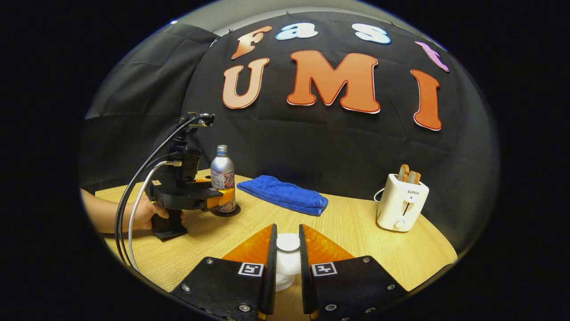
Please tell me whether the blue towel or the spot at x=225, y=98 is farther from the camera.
The spot at x=225, y=98, by depth.

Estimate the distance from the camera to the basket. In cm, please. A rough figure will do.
I can't spot any basket.

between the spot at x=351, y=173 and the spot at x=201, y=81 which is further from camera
I think the spot at x=201, y=81.

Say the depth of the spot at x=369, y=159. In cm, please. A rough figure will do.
The spot at x=369, y=159 sits about 49cm away.

